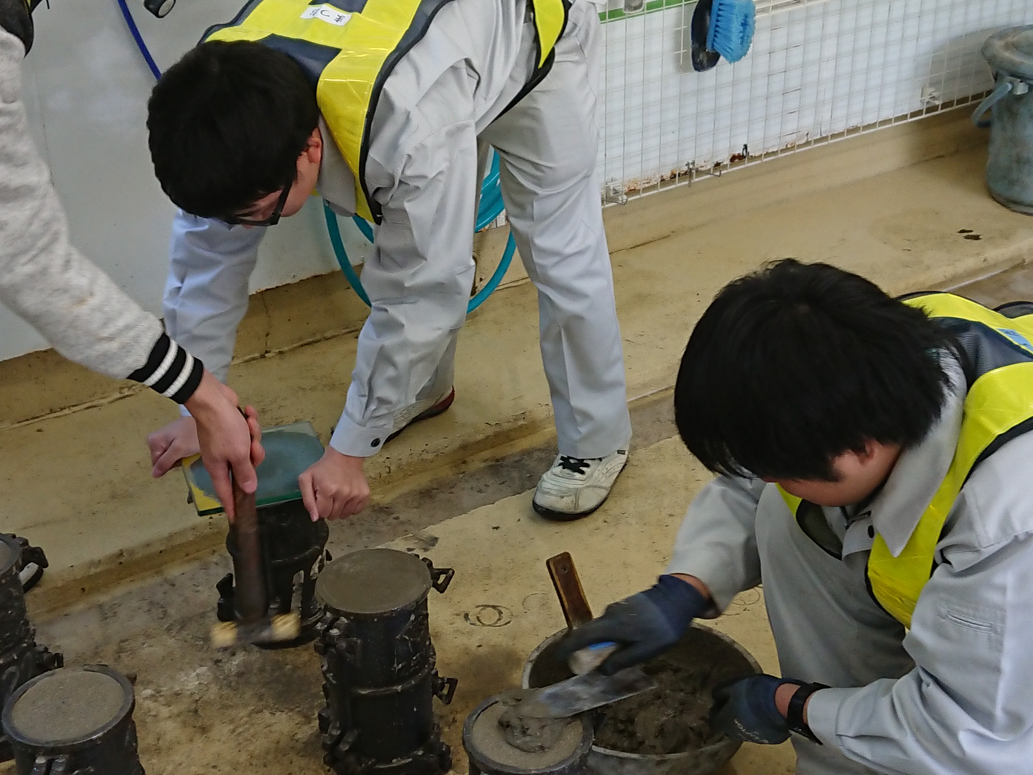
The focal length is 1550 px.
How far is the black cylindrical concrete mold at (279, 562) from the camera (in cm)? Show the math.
Edge pixels: (291, 498), (266, 648)
True size ≈ 24.5 cm
Apparent size = sqrt((291 - 266)^2 + (648 - 498)^2) = 152 px
Distance = focal length * true size / apparent size = 1550 * 24.5 / 152 = 249.8 cm
